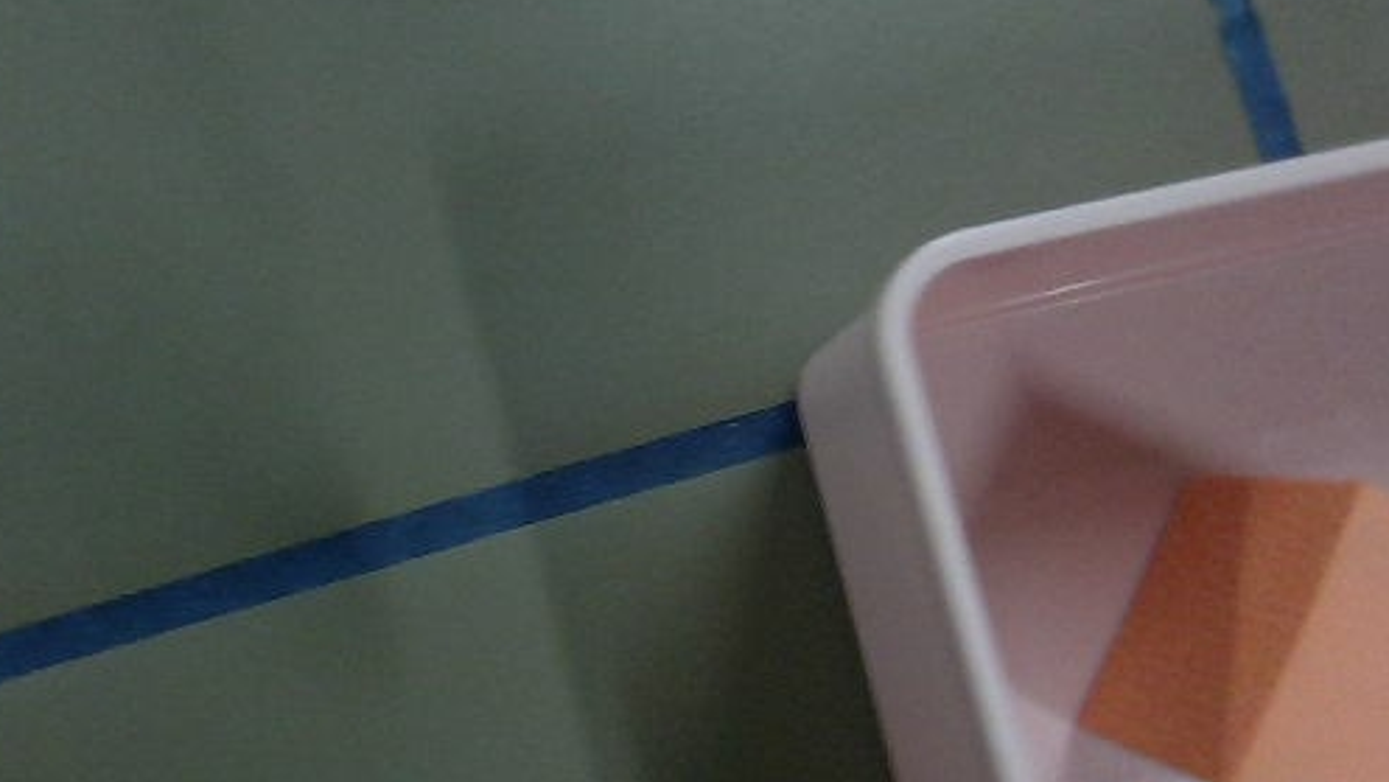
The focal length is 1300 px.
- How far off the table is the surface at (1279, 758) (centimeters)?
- 6.2 cm.
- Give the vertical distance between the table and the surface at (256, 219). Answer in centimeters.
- 0.0 cm.
